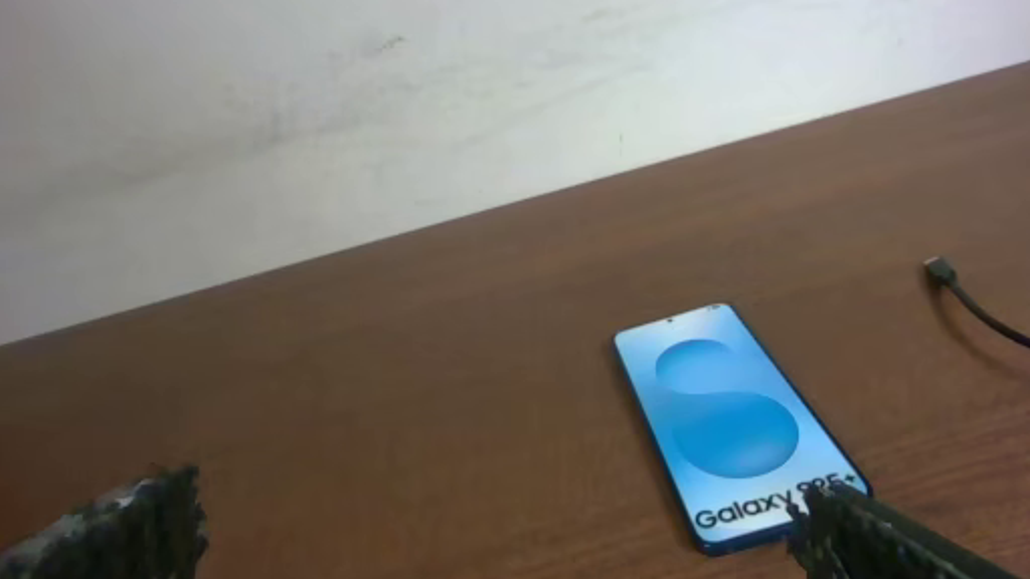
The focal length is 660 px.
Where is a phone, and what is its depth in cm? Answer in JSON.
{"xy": [749, 449], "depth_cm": 30.1}
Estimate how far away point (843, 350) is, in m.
0.350
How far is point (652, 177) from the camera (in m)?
0.602
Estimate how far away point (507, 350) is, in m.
0.427
